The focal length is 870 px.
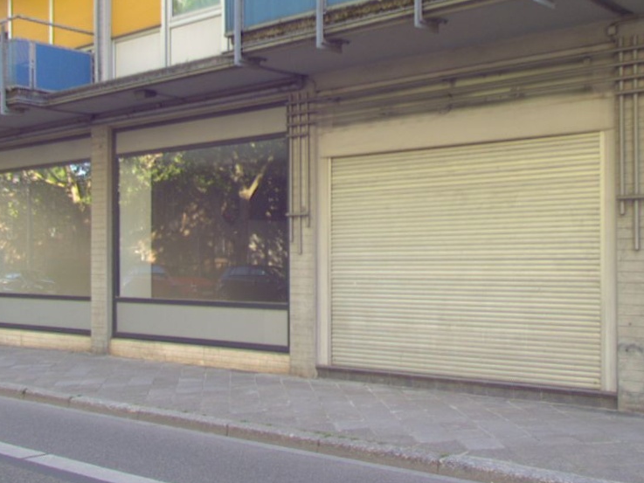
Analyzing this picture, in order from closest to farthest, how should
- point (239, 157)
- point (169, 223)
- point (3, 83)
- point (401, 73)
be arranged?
point (401, 73), point (3, 83), point (239, 157), point (169, 223)

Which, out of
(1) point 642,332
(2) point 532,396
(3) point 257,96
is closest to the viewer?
(1) point 642,332

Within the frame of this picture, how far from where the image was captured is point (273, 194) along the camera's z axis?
21860 millimetres

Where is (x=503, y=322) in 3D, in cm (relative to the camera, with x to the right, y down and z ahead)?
(184, 81, 897)

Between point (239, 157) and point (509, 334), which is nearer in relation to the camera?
point (509, 334)

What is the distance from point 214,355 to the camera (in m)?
11.5

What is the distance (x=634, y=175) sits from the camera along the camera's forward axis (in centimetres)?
809

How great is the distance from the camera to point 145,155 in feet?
41.2

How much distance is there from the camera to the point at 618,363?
8.25 meters

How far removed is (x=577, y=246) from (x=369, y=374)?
2.79 meters

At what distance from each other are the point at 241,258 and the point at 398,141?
1156 cm

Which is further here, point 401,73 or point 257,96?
point 257,96

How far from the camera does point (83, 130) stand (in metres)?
13.3

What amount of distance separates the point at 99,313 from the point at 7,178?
4315mm

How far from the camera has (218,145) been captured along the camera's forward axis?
1156cm

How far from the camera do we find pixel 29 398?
32.9ft

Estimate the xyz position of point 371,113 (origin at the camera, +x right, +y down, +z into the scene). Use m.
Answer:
(0.55, -1.40, 9.82)

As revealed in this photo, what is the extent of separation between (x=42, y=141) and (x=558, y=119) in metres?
8.85

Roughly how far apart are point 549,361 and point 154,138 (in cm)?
648

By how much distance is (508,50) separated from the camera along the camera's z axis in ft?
29.2

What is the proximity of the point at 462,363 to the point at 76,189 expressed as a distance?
10.4m

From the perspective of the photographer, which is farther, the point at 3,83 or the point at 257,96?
the point at 3,83

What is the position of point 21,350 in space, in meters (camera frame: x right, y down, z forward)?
(-5.03, 1.78, 14.30)
